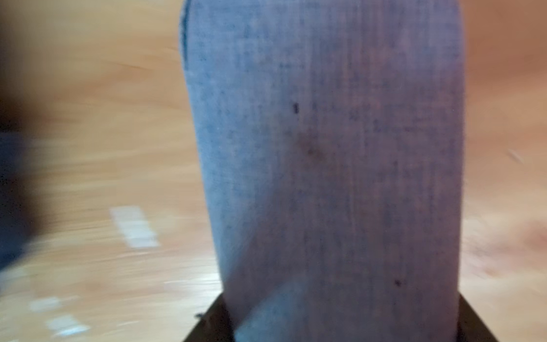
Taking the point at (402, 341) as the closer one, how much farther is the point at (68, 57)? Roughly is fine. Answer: 14 centimetres
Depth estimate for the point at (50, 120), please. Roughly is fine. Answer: 23 centimetres
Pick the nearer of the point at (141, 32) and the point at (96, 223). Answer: the point at (141, 32)
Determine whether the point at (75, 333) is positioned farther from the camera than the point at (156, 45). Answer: yep
